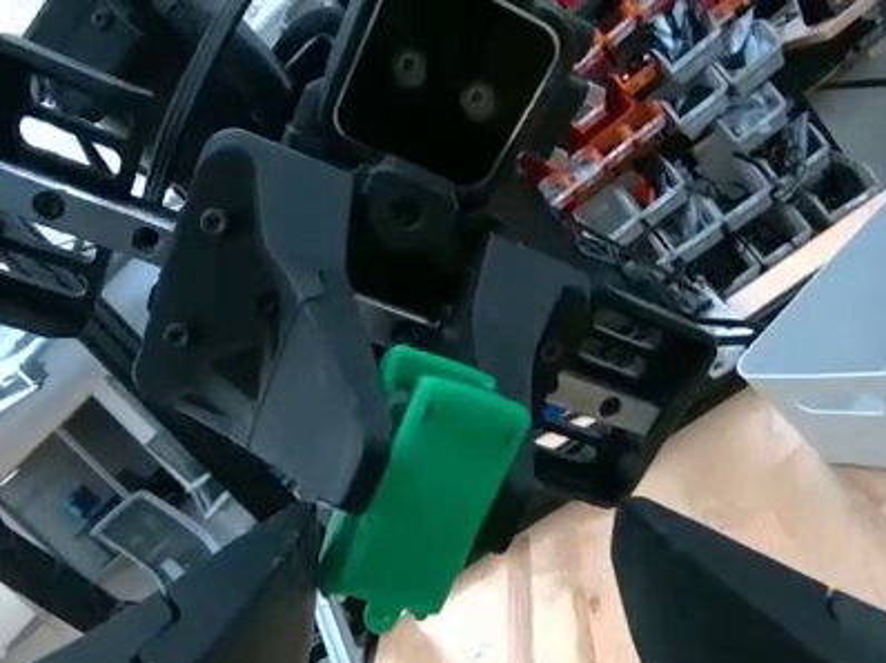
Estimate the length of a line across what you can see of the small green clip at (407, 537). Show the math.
Actual size: about 4.2 cm
Opposite edges: (376, 632), (465, 366)
Size in pixels = sqrt((465 - 376)^2 + (632 - 366)^2) = 280 px
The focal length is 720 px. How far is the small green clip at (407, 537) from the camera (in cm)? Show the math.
Depth = focal length * actual size / size in pixels = 720 * 4.2 / 280 = 10.8 cm
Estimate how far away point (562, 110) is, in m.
0.18
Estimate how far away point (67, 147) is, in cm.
15.5
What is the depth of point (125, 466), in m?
4.53
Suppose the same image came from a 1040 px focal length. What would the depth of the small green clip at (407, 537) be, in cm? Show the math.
Depth = focal length * actual size / size in pixels = 1040 * 4.2 / 280 = 15.6 cm
